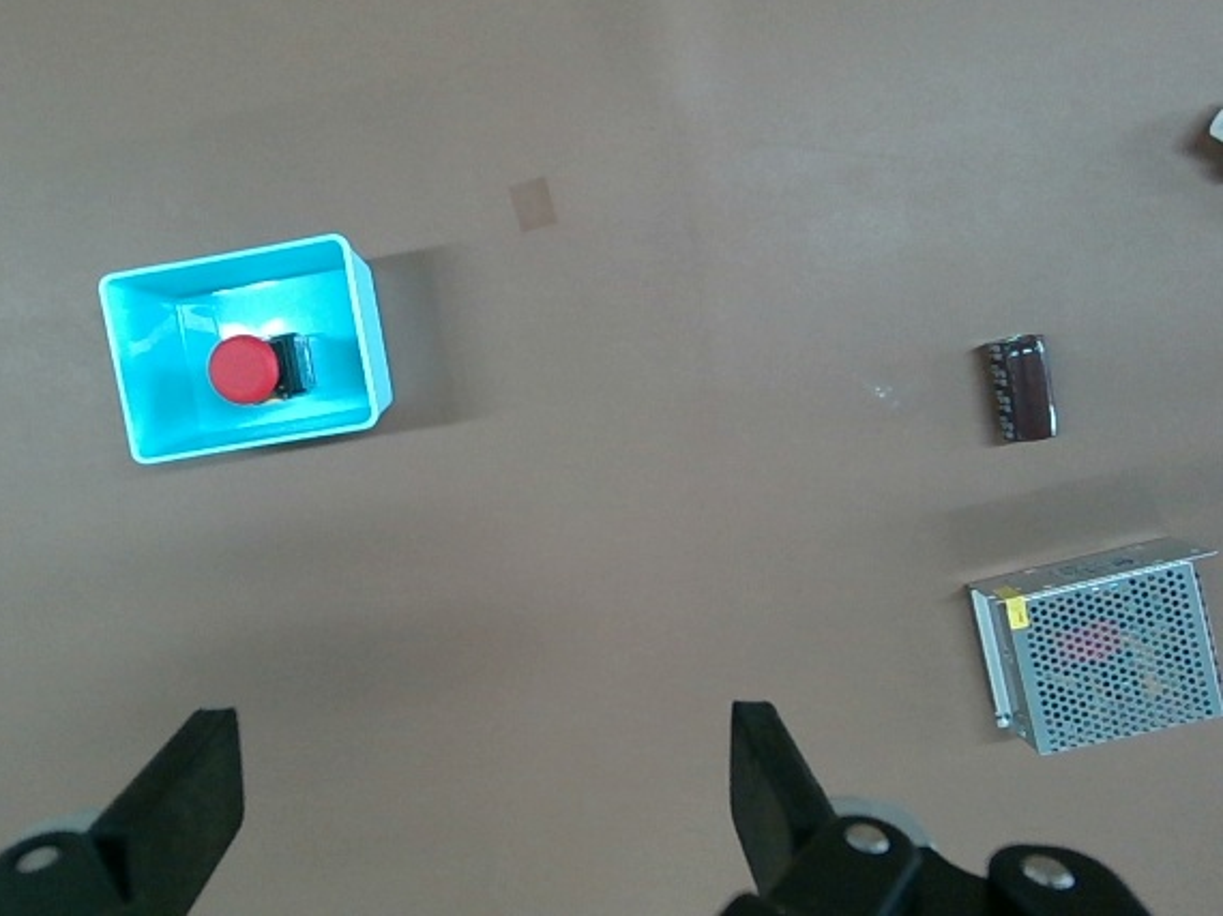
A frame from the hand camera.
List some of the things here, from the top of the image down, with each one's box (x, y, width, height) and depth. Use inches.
- blue plastic bin: [99, 234, 294, 229], 20.2 in
- red emergency stop button: [208, 335, 73, 70], 17.9 in
- metal power supply: [970, 538, 253, 217], 19.0 in

